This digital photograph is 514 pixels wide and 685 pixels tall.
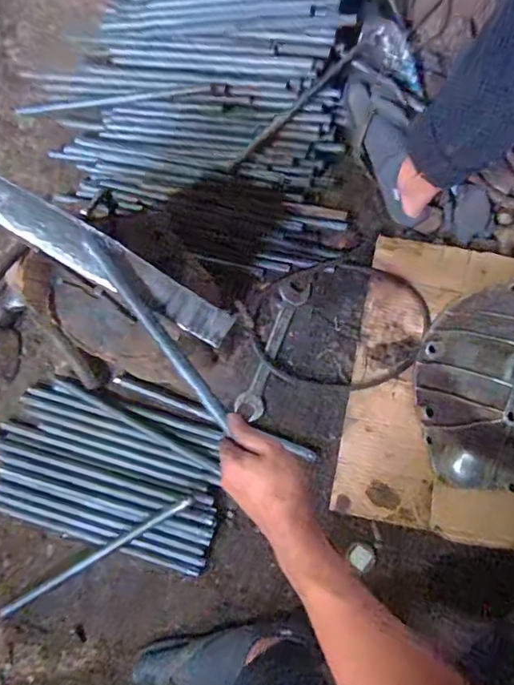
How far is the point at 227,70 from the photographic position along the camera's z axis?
81.9 cm

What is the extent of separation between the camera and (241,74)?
2.694 feet

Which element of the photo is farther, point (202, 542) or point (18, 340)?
point (18, 340)

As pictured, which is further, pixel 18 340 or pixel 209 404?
pixel 18 340

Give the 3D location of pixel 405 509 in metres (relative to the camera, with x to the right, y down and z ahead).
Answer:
(0.226, 0.250, 0.792)

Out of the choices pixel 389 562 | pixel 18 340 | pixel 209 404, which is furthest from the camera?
pixel 18 340

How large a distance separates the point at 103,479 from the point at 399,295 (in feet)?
1.773

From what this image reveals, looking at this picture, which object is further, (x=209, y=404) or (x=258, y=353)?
(x=258, y=353)

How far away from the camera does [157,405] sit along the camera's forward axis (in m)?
0.844

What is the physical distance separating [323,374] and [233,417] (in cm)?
35.2

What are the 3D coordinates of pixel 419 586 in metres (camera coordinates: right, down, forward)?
(0.237, 0.351, 0.765)

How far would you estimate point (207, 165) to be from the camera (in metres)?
0.836

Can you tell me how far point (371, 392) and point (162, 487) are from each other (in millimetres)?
348

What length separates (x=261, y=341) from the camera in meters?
0.847

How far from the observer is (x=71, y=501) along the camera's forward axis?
0.824 metres

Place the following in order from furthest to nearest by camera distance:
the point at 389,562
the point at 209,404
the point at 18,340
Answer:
the point at 18,340 → the point at 389,562 → the point at 209,404

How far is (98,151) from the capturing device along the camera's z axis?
860 mm

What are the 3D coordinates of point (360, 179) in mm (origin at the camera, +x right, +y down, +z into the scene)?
(172, -270, 843)

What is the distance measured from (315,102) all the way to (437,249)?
31.2 cm

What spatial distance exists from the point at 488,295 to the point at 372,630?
59.2 cm

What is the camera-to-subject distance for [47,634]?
2.704 feet

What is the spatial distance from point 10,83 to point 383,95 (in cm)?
66.2

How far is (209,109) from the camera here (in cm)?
83.8
